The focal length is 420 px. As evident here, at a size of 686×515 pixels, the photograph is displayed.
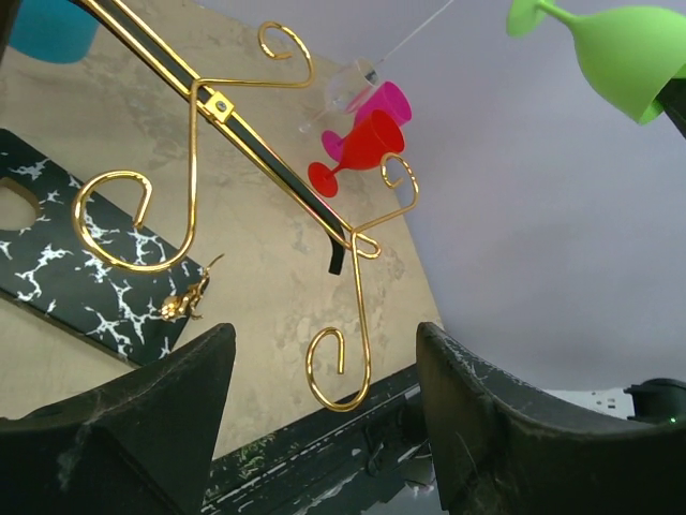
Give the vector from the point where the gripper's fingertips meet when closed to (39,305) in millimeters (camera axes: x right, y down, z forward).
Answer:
(-277, 16, 231)

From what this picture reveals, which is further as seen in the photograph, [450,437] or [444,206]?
[444,206]

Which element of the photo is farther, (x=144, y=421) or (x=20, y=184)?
(x=20, y=184)

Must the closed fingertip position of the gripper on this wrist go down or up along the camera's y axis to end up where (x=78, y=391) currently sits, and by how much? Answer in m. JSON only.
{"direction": "down", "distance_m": 0.099}

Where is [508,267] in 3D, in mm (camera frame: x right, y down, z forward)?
(330, 13, 858)

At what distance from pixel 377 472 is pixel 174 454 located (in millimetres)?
597

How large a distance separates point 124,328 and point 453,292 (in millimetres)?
696

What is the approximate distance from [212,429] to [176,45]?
0.68 metres

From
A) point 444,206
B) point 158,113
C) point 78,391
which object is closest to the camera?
point 78,391

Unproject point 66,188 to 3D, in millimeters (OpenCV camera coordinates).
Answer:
(-295, -76, 432)

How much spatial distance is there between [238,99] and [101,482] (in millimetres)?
721

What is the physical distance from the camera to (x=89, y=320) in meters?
0.40

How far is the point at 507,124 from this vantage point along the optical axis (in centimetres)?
84.1

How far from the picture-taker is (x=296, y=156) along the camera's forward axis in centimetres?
75.8

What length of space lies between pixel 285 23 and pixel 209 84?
67.3 centimetres

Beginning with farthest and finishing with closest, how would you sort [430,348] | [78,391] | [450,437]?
[78,391] → [430,348] → [450,437]

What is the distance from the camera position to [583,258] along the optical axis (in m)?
0.76

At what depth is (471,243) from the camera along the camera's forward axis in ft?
2.97

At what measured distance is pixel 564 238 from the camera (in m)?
0.78

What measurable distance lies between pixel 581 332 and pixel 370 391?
421 mm

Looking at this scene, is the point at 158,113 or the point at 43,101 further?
the point at 158,113

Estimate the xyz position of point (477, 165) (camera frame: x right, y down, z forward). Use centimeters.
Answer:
(27.5, -20.4, 88.7)

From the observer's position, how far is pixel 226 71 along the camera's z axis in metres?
0.70

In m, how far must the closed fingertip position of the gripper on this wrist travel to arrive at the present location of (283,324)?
0.47

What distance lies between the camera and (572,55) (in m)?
0.76

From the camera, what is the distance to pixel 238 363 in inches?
20.80

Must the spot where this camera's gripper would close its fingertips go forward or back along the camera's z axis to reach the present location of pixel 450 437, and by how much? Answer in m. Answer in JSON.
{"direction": "back", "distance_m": 0.047}
